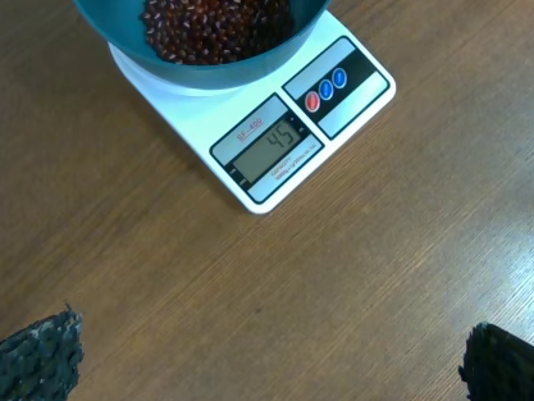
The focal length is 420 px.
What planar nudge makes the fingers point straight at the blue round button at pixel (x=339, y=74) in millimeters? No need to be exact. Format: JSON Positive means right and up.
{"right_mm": 47, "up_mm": 14}
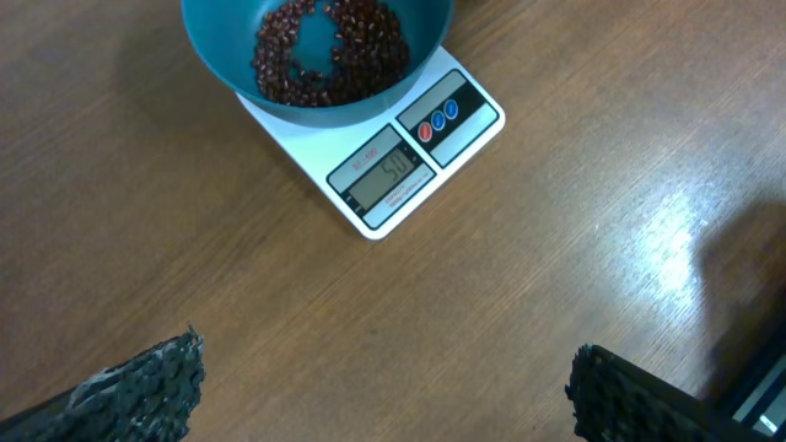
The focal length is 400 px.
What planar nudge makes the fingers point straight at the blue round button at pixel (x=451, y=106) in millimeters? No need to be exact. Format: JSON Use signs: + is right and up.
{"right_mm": 47, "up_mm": 14}
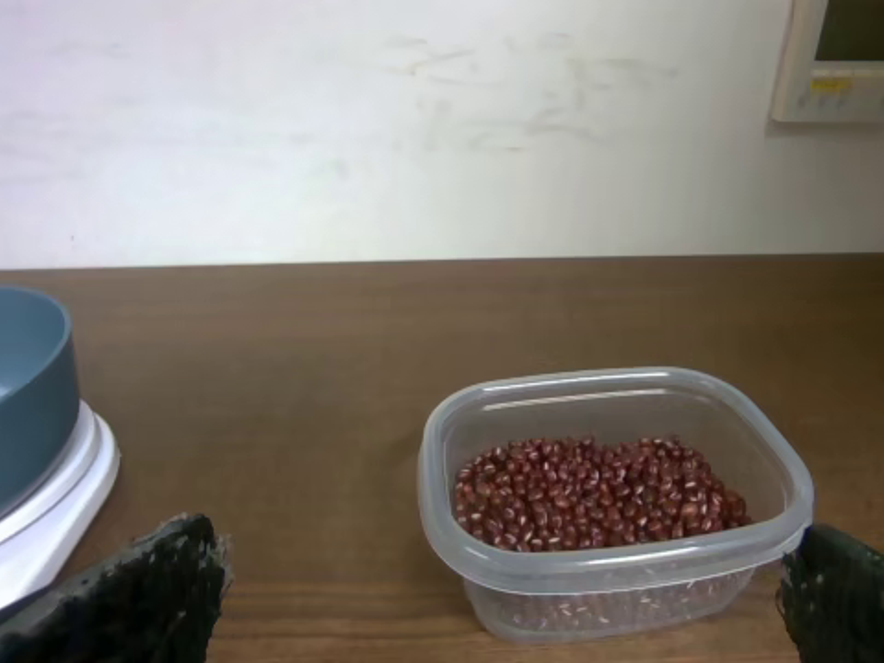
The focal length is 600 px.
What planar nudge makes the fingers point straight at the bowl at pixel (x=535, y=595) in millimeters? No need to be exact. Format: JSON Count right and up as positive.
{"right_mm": 9, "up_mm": -110}
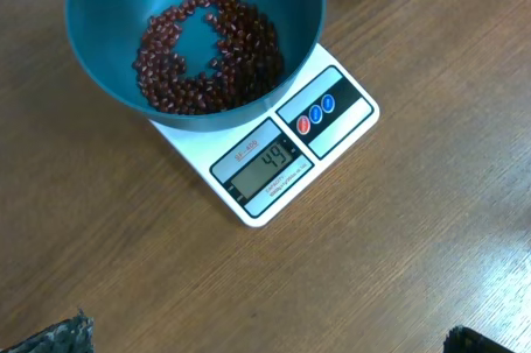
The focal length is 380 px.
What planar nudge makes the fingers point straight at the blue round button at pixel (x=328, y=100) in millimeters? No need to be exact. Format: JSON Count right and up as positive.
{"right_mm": 47, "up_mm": 14}
